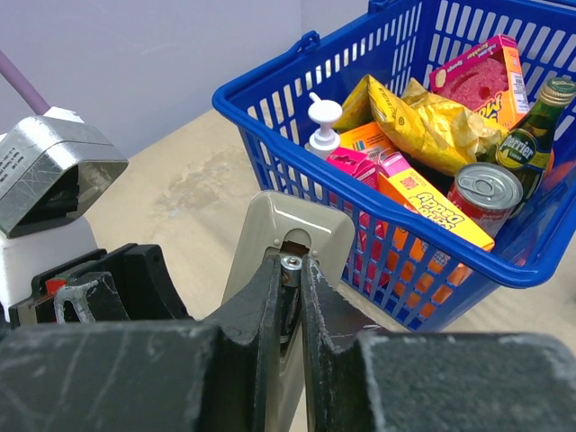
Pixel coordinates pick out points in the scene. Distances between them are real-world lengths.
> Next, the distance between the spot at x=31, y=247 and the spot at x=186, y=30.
55 centimeters
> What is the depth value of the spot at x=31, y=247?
14 centimeters
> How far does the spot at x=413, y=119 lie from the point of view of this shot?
39 centimeters
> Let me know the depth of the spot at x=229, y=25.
63 centimeters
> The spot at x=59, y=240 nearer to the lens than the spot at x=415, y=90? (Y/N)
Y
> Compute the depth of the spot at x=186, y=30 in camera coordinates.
58 centimeters
